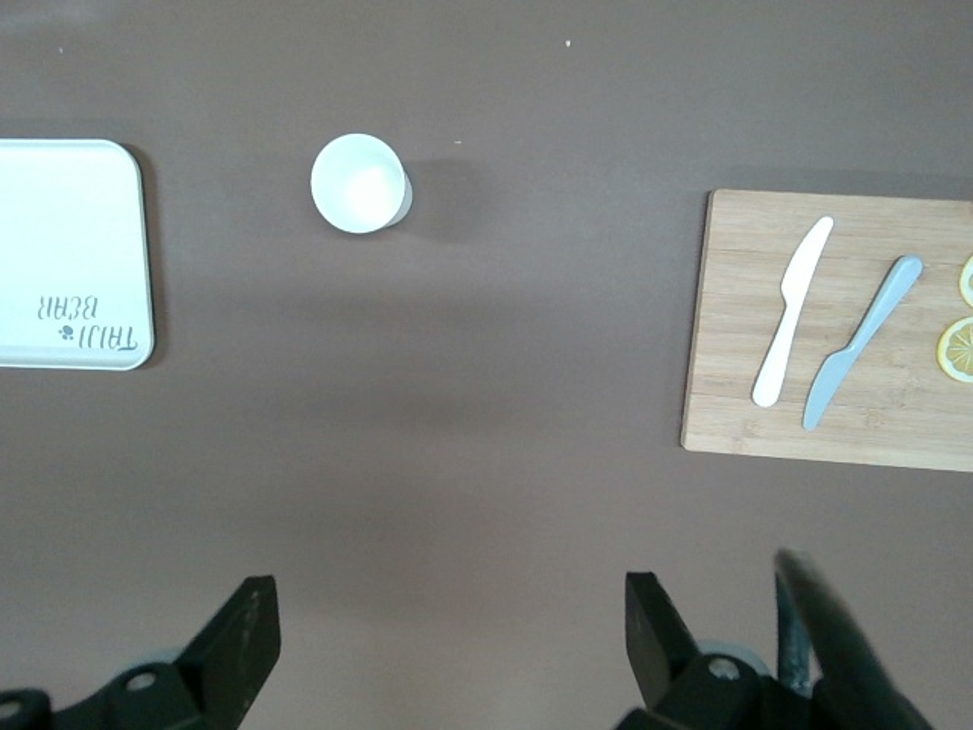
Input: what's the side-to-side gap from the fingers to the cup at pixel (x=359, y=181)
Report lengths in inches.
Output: left by 3.7 inches
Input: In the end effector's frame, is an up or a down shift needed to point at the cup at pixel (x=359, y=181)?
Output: up
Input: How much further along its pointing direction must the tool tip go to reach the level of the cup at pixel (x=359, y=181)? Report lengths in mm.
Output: 348 millimetres
